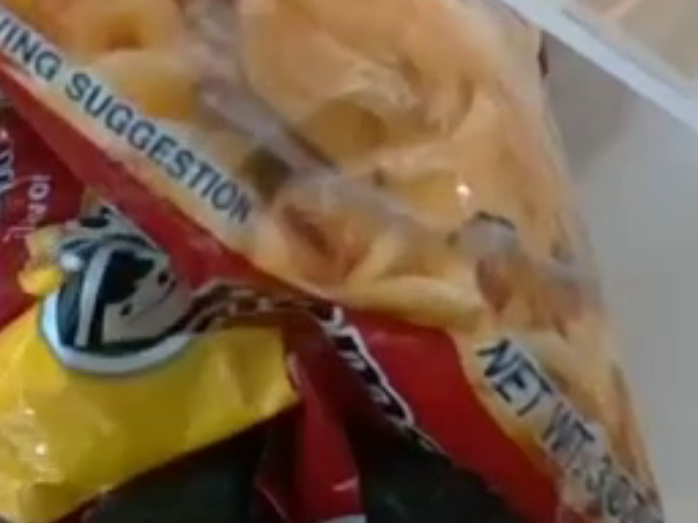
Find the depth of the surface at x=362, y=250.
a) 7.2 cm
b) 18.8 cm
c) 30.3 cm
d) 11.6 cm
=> a
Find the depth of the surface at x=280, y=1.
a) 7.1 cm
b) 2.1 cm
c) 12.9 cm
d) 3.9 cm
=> a
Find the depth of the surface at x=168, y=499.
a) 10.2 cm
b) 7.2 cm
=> b
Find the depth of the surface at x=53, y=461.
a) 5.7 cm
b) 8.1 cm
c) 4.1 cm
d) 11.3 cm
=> b
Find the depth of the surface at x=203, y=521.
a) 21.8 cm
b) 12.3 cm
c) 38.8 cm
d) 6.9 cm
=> d
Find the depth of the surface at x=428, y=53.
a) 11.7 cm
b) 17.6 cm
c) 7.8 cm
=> c
